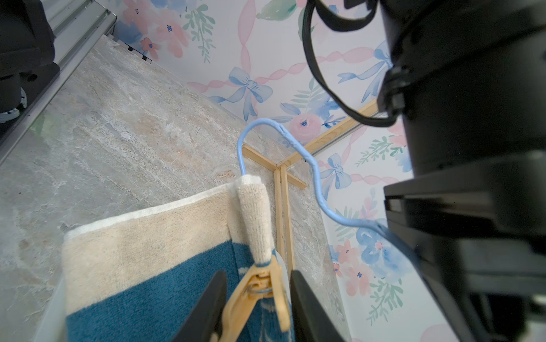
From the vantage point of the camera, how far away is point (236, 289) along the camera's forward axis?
0.289 feet

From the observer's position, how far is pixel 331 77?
0.578m

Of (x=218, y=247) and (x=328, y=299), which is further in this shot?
(x=328, y=299)

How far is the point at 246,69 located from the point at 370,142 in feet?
1.562

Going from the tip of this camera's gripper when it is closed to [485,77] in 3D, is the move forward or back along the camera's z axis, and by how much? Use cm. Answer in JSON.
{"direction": "back", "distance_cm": 4.1}

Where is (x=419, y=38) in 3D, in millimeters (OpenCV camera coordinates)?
(57, -44, 68)

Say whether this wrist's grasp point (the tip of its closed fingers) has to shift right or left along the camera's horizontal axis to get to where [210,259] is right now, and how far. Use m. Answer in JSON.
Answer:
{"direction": "left", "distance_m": 0.043}

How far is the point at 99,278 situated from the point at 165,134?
11.79 inches

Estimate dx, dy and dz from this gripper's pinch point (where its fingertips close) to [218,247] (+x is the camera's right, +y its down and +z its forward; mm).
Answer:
(-37, 10, 67)

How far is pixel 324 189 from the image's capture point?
742mm

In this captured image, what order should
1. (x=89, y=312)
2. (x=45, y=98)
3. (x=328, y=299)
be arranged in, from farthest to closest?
(x=328, y=299)
(x=45, y=98)
(x=89, y=312)

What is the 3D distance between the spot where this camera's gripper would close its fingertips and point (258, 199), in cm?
4.0

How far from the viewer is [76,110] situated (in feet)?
0.955

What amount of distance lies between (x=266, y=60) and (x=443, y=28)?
52.1 centimetres

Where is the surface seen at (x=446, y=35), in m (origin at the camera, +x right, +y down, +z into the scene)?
(0.059, -0.040, 0.061)

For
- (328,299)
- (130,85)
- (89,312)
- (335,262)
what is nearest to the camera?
(89,312)

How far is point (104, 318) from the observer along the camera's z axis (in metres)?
0.119

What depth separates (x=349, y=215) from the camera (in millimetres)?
644

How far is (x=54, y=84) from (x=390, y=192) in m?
0.439

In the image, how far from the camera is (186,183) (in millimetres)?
367

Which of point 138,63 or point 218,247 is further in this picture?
point 138,63

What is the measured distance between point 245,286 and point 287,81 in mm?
577

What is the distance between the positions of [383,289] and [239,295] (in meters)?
0.606

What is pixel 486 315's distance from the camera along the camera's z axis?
5.3 centimetres

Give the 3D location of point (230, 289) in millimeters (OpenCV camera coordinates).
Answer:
(-23, 85, 146)

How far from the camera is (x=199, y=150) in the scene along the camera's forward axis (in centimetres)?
42.3
